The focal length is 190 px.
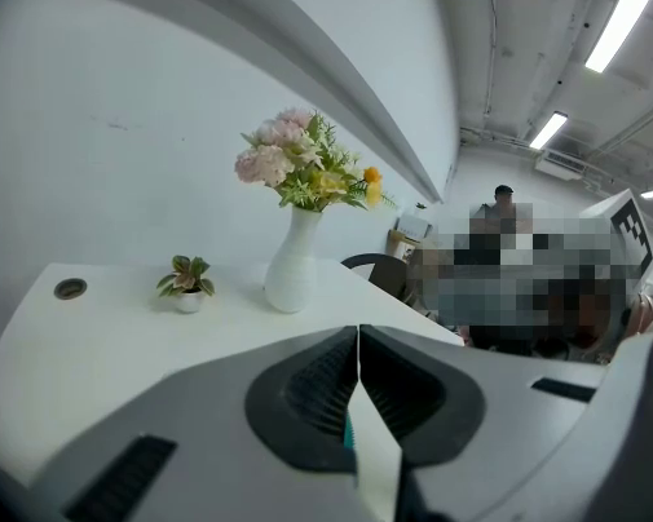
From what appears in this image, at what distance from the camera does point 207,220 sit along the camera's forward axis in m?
0.567

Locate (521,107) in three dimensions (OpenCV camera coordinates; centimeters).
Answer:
(296.0, -230.9, 152.8)

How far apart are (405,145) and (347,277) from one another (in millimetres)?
1190

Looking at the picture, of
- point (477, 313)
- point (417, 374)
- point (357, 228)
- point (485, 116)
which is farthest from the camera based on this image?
point (485, 116)

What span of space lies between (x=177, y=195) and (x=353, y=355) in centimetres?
60.3

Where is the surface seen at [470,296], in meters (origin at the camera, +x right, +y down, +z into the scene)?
(0.081, 0.023, 0.095)

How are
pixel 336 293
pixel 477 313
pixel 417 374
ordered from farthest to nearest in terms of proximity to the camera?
pixel 336 293 > pixel 477 313 > pixel 417 374

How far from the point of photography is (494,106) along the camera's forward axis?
185.1cm

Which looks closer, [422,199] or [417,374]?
[417,374]

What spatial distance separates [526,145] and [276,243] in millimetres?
4913

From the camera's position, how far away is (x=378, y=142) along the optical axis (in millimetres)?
1101

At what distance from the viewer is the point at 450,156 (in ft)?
9.298

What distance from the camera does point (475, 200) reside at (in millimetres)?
3508

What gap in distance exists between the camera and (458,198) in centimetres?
374.4

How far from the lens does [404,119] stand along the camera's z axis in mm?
949

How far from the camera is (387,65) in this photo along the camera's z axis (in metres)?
0.608

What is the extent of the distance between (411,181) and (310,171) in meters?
2.081

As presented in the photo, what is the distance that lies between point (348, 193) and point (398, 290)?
0.971 m

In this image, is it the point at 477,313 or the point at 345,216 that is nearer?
the point at 477,313

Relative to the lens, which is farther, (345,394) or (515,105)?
(515,105)

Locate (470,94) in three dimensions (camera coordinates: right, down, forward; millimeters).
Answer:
(2141, -2525, 1837)

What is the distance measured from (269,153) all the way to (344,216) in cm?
102.3

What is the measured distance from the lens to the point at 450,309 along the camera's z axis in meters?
0.102
